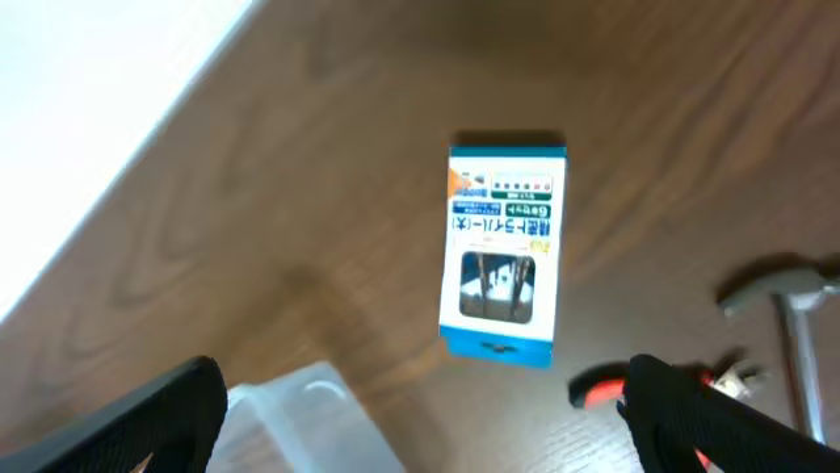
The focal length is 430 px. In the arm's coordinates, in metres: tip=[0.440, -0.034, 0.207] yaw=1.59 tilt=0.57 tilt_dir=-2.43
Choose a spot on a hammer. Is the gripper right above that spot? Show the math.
Hammer: at (797, 287)
Where the gripper would land: (531, 290)
Gap right in the image: about 0.138 m
Gap up in the image: about 0.009 m
Image right, in the arm's axes = (cos(yaw), sin(yaw)) = (cos(1.59), sin(1.59)) = (-0.019, 1.000)
Image up, in the arm's axes = (-sin(yaw), cos(yaw)) = (-1.000, -0.019)
Move = gap right * image right + gap up * image up = 0.138 * (-0.019, 1.000) + 0.009 * (-1.000, -0.019) = (-0.012, 0.138) m
New position = tip + move = (0.440, -0.034) + (-0.012, 0.138) = (0.428, 0.104) m
Length of the move = sqrt((-0.012)^2 + 0.138^2) = 0.139 m
Lined up (within 0.02 m)? 0.139 >= 0.02, so no
